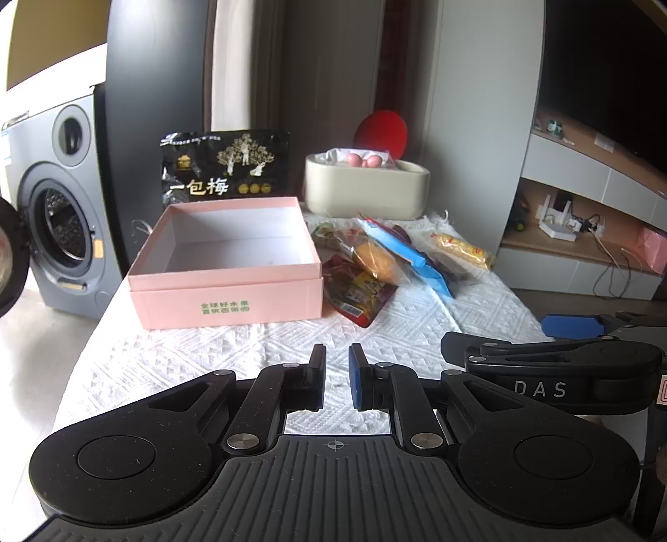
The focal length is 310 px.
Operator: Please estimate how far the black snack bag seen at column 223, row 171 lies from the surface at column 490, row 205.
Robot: The straight-line distance between the black snack bag seen at column 223, row 171 and the surface at column 490, row 205 is 106 centimeters.
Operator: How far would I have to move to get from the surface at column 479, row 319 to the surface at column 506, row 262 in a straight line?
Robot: Straight-line distance, the surface at column 479, row 319 to the surface at column 506, row 262: 114 centimeters.
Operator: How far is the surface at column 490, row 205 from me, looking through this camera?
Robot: The distance from the camera to the surface at column 490, row 205 is 115 centimeters.
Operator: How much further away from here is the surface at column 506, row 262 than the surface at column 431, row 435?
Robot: Subtracting the depth of the surface at column 431, row 435 from that of the surface at column 506, row 262 gives 123 centimeters.
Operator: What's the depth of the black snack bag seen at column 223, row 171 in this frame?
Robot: The black snack bag seen at column 223, row 171 has a depth from the camera of 51 centimeters.
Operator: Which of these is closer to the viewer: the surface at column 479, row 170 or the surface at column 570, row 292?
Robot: Looking at the surface at column 479, row 170 and the surface at column 570, row 292, what sits nearer the lens is the surface at column 479, row 170.
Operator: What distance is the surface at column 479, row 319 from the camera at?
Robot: Measured from the camera, the surface at column 479, row 319 is 35 centimeters away.
